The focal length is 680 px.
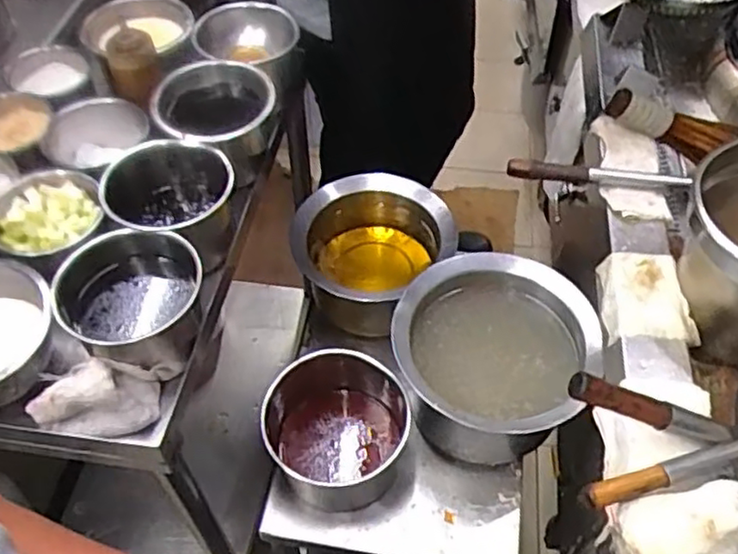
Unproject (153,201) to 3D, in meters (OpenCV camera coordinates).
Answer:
(-0.288, -0.100, 0.905)

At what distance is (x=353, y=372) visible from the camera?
1.048 meters

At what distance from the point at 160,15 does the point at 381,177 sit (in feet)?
1.418

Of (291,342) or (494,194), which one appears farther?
(494,194)

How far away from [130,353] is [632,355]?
0.580m

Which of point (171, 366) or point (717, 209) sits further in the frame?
point (717, 209)

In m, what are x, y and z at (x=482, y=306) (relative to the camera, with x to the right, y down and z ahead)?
(0.171, 0.044, 1.014)

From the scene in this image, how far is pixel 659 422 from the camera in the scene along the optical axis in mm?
686

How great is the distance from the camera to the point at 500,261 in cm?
101.9

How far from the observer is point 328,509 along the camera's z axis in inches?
38.79

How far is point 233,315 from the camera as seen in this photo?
5.106ft

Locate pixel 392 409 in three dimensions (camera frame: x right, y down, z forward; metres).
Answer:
(0.036, 0.201, 1.033)

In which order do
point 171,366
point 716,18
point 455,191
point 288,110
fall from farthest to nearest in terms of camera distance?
point 455,191, point 716,18, point 288,110, point 171,366

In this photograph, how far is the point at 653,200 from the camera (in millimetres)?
952

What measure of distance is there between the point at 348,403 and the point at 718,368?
0.519m

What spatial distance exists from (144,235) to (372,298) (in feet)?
1.212

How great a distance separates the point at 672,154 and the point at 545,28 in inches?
32.51

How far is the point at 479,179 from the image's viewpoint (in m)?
2.157

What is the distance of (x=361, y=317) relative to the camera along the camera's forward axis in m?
1.143

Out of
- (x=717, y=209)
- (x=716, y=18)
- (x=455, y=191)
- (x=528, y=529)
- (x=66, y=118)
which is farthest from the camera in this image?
(x=455, y=191)

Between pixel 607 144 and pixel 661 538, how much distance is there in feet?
2.021

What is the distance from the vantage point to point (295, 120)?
3.661 ft

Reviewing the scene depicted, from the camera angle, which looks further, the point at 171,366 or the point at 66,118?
the point at 66,118
